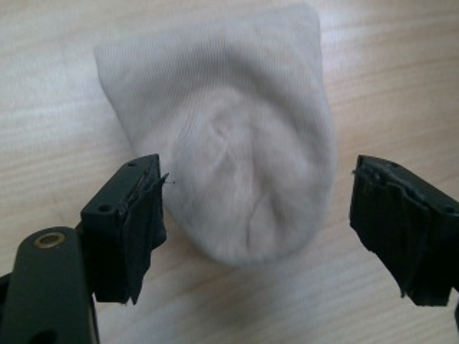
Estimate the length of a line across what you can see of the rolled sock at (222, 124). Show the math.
Actual span ≈ 10.7 cm
Opposite edges: (204, 23), (248, 263)
Span in the image = √((248 − 204)² + (263 − 23)²) = 244 px
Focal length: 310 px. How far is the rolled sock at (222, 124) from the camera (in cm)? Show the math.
Depth = focal length × actual span ÷ span in the image = 310 × 10.7 ÷ 244 = 13.6 cm
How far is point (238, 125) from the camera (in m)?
0.125
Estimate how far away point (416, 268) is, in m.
0.074
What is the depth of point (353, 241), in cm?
15.2
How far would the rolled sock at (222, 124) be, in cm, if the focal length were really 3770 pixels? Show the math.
Depth = focal length × actual span ÷ span in the image = 3770 × 10.7 ÷ 244 = 165.3 cm
